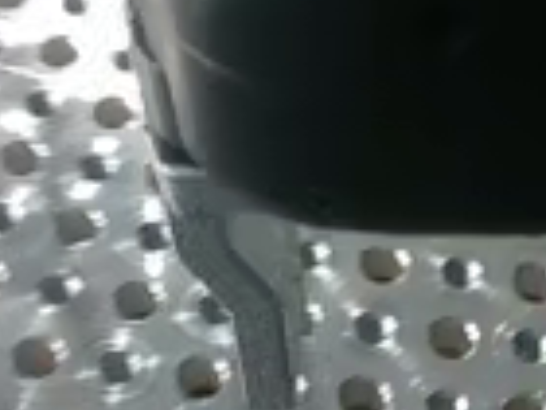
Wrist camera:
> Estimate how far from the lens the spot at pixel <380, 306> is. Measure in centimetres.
21.2
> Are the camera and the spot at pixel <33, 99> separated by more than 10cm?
yes
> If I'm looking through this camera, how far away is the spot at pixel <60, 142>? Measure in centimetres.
23.9
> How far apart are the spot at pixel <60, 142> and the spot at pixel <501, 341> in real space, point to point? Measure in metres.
0.094
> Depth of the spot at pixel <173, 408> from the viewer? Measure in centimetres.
20.2
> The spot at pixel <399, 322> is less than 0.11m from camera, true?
no
